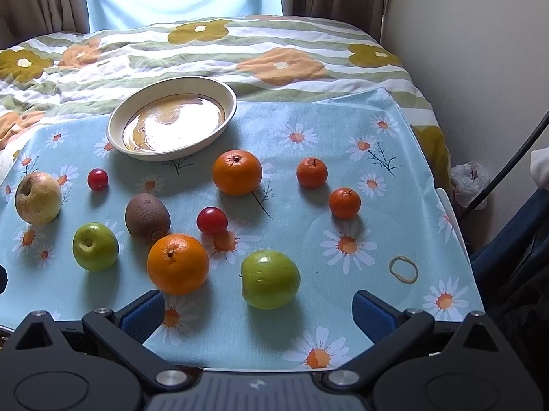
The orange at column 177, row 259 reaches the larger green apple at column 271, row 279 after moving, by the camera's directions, 8.3 cm right, 1.5 cm down and 1.1 cm back.
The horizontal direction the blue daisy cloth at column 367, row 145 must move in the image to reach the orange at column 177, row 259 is left.
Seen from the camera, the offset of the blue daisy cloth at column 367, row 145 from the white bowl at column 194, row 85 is 26.6 cm right, 12.0 cm down and 5.3 cm back.
